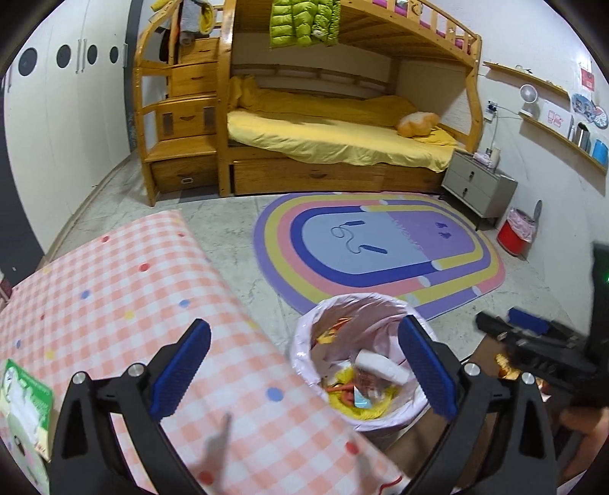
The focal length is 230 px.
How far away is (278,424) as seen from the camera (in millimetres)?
149

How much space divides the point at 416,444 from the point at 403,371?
19.3 cm

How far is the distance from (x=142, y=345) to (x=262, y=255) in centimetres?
73.5

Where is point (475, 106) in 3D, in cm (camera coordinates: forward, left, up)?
(123.5, -142.7, 125.1)

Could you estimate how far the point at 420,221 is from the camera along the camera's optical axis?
1.260 meters

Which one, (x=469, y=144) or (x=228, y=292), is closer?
(x=228, y=292)

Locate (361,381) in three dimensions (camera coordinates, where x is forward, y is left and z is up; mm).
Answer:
(440, -122, -263)

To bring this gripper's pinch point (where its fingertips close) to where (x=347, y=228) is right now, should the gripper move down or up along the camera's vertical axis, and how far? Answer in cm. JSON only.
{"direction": "up", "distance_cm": 17.4}

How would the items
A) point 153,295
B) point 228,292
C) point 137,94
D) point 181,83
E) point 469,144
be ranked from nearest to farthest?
point 153,295 < point 228,292 < point 137,94 < point 181,83 < point 469,144

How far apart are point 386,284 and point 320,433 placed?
30.30 inches

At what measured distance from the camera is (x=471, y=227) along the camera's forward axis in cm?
132.9

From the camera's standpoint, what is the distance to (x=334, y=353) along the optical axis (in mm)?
521

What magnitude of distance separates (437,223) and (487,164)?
674 millimetres

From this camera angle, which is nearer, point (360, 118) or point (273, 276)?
point (273, 276)

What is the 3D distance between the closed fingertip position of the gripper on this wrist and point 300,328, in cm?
27.0

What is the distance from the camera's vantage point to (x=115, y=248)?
0.878ft

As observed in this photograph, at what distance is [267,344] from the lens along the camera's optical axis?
22.9 centimetres

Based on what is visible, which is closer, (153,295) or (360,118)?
(153,295)

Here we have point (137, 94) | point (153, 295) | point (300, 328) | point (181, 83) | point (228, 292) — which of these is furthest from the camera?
point (181, 83)

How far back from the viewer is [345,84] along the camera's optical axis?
6.851ft

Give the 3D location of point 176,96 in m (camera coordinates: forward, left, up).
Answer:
(1.240, 0.937, 1.185)

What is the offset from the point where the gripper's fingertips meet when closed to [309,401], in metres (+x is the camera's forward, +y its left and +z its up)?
(0.051, -0.006, -0.094)

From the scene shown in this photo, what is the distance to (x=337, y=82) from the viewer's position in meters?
2.051

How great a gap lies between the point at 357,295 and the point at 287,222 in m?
0.707

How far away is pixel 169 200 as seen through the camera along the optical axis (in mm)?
1169

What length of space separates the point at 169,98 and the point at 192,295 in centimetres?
174.2

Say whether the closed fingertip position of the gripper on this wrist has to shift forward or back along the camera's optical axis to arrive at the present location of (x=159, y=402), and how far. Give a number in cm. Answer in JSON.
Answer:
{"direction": "back", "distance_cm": 7.4}
